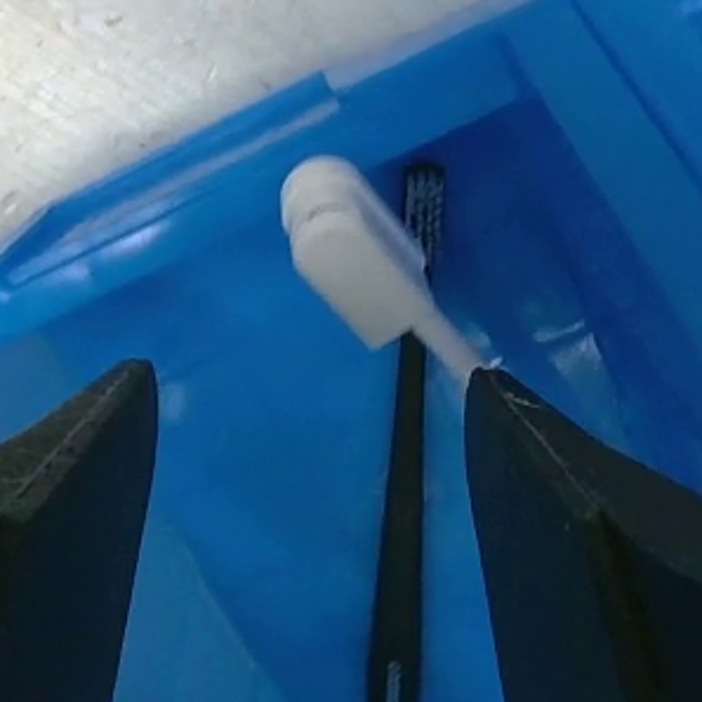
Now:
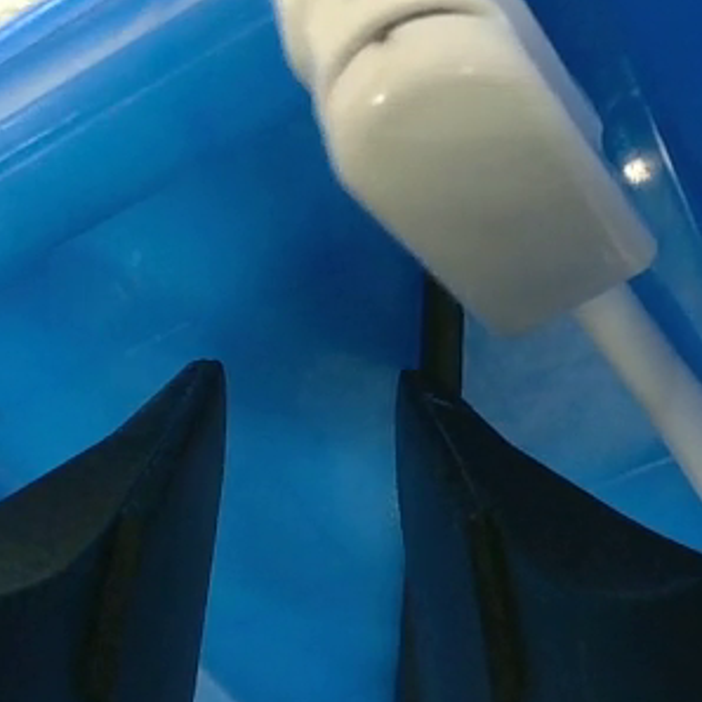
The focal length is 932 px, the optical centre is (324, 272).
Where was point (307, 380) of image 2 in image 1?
[332, 380]
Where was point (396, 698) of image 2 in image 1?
[370, 655]
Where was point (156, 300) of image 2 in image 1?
[241, 312]
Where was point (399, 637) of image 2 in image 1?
[376, 600]
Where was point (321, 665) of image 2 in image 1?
[315, 621]
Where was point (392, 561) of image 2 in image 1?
[377, 533]
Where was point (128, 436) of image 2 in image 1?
on the gripper
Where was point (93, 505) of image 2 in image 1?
on the gripper
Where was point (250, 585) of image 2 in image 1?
[272, 543]
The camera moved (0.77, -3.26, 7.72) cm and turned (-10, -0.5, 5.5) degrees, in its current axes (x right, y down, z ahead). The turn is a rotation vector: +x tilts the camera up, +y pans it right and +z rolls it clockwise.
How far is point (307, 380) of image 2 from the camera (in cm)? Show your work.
Same point in image 1: (332, 380)
Lens distortion: small
Corrected for the turn = (332, 380) rotated by (10, 0.5, -5.5) degrees = (343, 215)
Shift in y = 215 − 380 = -165 px
Pixels from centre = 215 − 272 = -57 px
Depth = (focal length × move down − pixels from centre × move ahead) ÷ shift = (932 × (-3.26) − (-57) × 7.72) ÷ (-165) = (-3038.32 − (-440.04)) ÷ (-165) = -2598.28 ÷ (-165) = 15.7 cm
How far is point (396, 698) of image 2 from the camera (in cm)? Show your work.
Same point in image 1: (370, 655)
Lens distortion: small
Corrected for the turn = (370, 655) rotated by (10, 0.5, -5.5) degrees = (403, 470)
Shift in y = 470 − 698 = -228 px
Pixels from centre = 470 − 272 = 198 px
Depth = (focal length × move down − pixels from centre × move ahead) ÷ shift = (932 × (-3.26) − 198 × 7.72) ÷ (-228) = (-3038.32 − 1528.56) ÷ (-228) = -4566.88 ÷ (-228) = 20.0 cm
